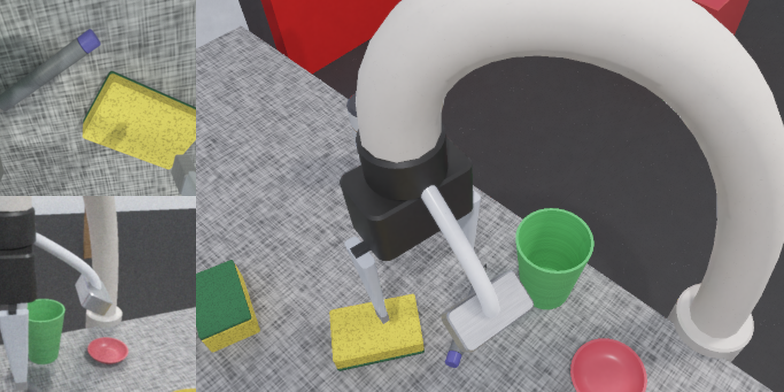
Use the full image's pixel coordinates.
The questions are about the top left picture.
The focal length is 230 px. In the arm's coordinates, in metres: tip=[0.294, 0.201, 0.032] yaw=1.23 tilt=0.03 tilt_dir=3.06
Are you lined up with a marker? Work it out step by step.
Marker: pixel (45, 72)
Where the gripper would land: (87, 85)
Offset right in the picture ≈ -0.037 m
Offset up in the picture ≈ 0.020 m
Picture right, in the arm's axes = (cos(yaw), sin(yaw)) = (cos(1.23), sin(1.23)) = (0.334, 0.942)
Picture up, in the arm's axes = (-sin(yaw), cos(yaw)) = (-0.942, 0.334)
Move = offset right × picture right + offset up × picture up = -0.037 × (0.334, 0.942) + 0.020 × (-0.942, 0.334) = (-0.031, -0.028) m
Goal = tip + move = (0.294, 0.201) + (-0.031, -0.028) = (0.263, 0.173) m
Distance to move = √((-0.031)² + (-0.028)²) = 0.042 m
Lined up (within 0.02 m)? 0.042 ≥ 0.02, so no
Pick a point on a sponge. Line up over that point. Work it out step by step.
Sponge: pixel (141, 121)
Where the gripper would land: (87, 85)
Offset right in the picture ≈ 0.048 m
Offset up in the picture ≈ -0.022 m
Picture right, in the arm's axes = (cos(yaw), sin(yaw)) = (cos(1.23), sin(1.23)) = (0.334, 0.942)
Picture up, in the arm's axes = (-sin(yaw), cos(yaw)) = (-0.942, 0.334)
Move = offset right × picture right + offset up × picture up = 0.048 × (0.334, 0.942) + (-0.022) × (-0.942, 0.334) = (0.037, 0.038) m
Goal = tip + move = (0.294, 0.201) + (0.037, 0.038) = (0.331, 0.239) m
Distance to move = √(0.037² + 0.038²) = 0.053 m
Lined up already (within 0.02 m)? 0.053 ≥ 0.02, so no
